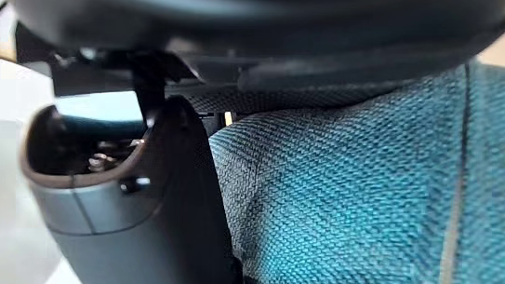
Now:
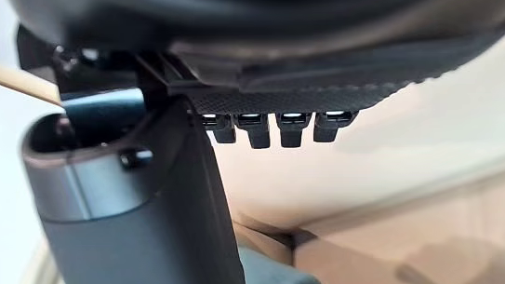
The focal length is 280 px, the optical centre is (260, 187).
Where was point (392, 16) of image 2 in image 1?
on the gripper
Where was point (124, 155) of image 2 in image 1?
on the gripper
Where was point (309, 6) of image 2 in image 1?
on the gripper
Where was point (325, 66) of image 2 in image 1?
on the gripper
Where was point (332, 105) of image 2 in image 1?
on the gripper
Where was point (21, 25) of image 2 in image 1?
on the gripper
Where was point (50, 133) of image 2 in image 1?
on the gripper
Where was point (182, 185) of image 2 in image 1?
on the gripper
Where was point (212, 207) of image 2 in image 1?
on the gripper
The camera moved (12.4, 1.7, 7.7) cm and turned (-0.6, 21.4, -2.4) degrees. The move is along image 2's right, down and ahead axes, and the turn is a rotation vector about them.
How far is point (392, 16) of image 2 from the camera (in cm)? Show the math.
In image 1: it moves with the camera, so can't triangulate
Estimated depth ≈ 4.3 cm
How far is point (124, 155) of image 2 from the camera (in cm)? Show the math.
In image 1: it moves with the camera, so can't triangulate
Estimated depth ≈ 4.3 cm
